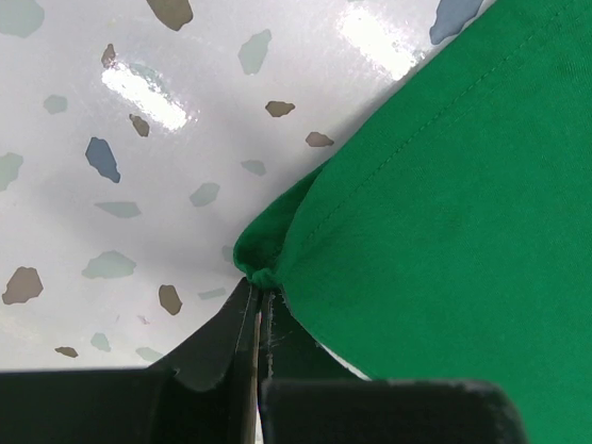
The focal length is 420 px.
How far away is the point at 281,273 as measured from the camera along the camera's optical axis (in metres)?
0.152

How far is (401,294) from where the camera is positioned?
16.0 cm

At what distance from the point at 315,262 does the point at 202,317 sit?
0.051 meters

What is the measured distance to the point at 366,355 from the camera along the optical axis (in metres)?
0.170

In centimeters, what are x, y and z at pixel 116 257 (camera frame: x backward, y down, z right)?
(-15.1, 1.3, -6.6)

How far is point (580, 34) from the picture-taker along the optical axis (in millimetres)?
126

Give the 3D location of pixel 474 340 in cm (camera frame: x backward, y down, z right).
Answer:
(-17.2, 4.9, 7.3)

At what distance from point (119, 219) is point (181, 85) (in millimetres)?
53

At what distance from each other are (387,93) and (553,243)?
0.282 feet

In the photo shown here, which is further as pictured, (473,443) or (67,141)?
(67,141)

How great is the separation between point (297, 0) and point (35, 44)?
0.079m

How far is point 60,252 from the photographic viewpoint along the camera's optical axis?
0.489 ft

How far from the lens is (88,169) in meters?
0.137

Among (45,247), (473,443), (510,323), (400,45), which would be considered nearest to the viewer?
(473,443)

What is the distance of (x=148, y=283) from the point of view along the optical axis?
15.6 centimetres

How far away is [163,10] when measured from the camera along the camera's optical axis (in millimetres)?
119

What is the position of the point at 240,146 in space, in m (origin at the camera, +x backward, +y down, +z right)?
(-0.137, -0.025, -0.019)

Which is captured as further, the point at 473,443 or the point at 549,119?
the point at 549,119

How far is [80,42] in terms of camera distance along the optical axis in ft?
0.396

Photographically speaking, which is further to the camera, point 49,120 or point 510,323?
point 510,323

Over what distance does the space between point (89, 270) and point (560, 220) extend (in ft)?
0.572

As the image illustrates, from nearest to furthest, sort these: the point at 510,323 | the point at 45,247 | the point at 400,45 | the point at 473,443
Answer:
the point at 473,443, the point at 400,45, the point at 45,247, the point at 510,323

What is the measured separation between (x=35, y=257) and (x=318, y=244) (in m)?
0.104
